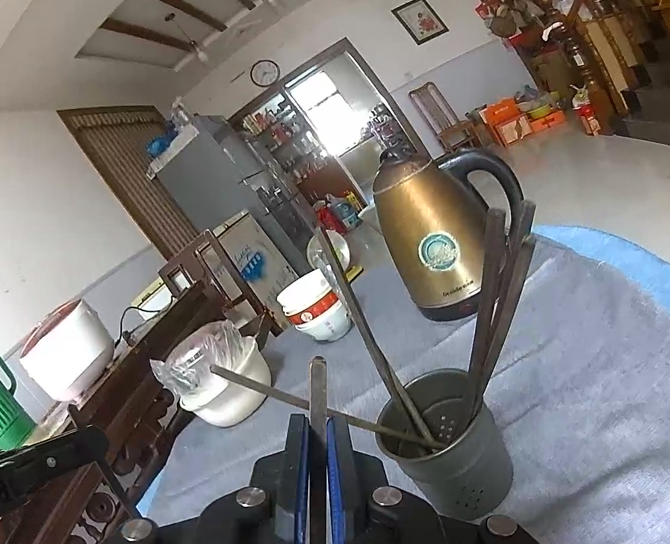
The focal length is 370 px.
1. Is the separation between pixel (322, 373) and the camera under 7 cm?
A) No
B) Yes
A) No
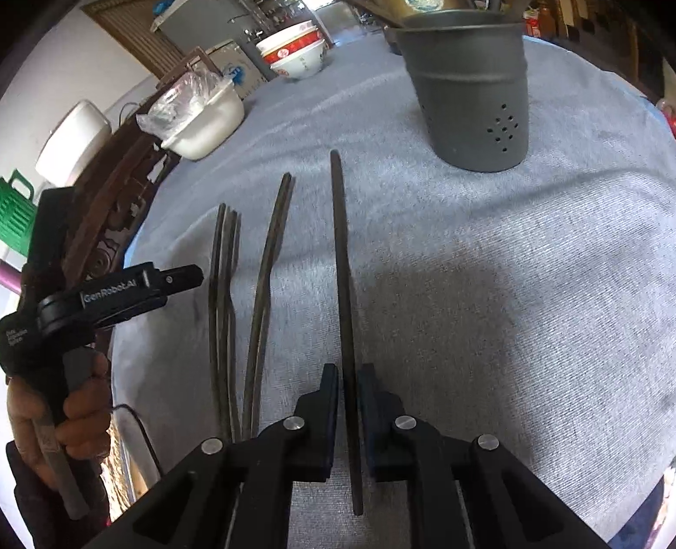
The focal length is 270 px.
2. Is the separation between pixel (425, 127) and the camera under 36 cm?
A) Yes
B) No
A) Yes
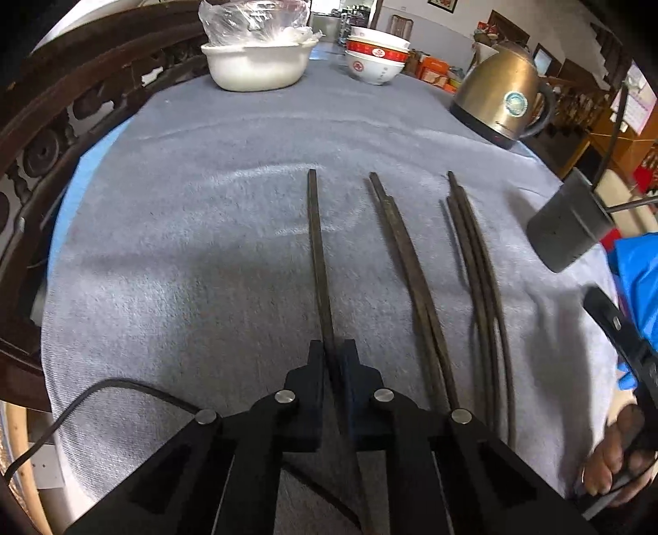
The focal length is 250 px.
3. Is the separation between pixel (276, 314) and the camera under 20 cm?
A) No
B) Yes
B) Yes
